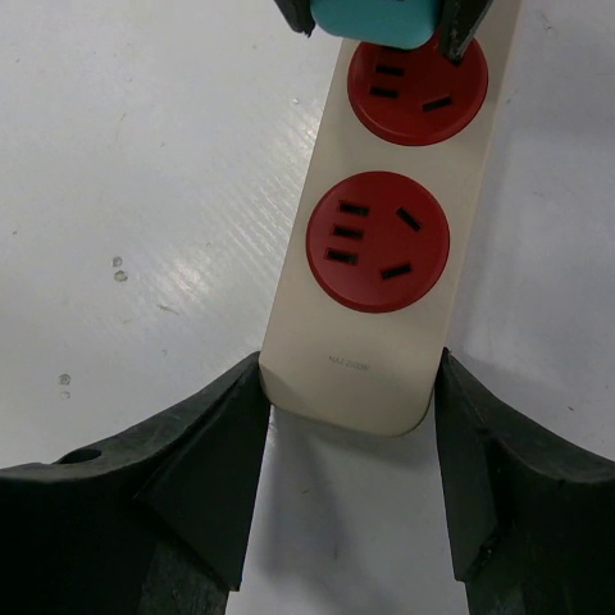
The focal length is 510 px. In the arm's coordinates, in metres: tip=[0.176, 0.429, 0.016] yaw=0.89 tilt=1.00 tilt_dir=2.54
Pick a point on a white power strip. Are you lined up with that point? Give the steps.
White power strip: at (340, 365)
Going straight down, the gripper lands at: (351, 367)
Error right in the image ≈ 0.001 m
Error up in the image ≈ 0.001 m
Image right, in the arm's axes = (cos(yaw), sin(yaw)) = (cos(0.89), sin(0.89)) = (0.629, 0.777)
Image up, in the arm's axes = (-sin(yaw), cos(yaw)) = (-0.777, 0.629)
Move = error right × image right + error up × image up = 0.001 × (0.629, 0.777) + 0.001 × (-0.777, 0.629) = (0.000, 0.001) m
New position = tip + move = (0.176, 0.429) + (0.000, 0.001) = (0.176, 0.430) m
Length of the move = √(0.000² + 0.001²) = 0.001 m
Lined up (within 0.02 m)? 0.001 < 0.02, so yes
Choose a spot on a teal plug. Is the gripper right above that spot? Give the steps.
Teal plug: at (402, 24)
Going straight down, the gripper lands at: (351, 367)
Error right in the image ≈ 0.021 m
Error up in the image ≈ 0.065 m
Image right, in the arm's axes = (cos(yaw), sin(yaw)) = (cos(0.89), sin(0.89)) = (0.629, 0.777)
Image up, in the arm's axes = (-sin(yaw), cos(yaw)) = (-0.777, 0.629)
Move = error right × image right + error up × image up = 0.021 × (0.629, 0.777) + 0.065 × (-0.777, 0.629) = (-0.037, 0.057) m
New position = tip + move = (0.176, 0.429) + (-0.037, 0.057) = (0.139, 0.486) m
Length of the move = √((-0.037)² + 0.057²) = 0.068 m
Lined up (within 0.02 m)? 0.068 ≥ 0.02, so no
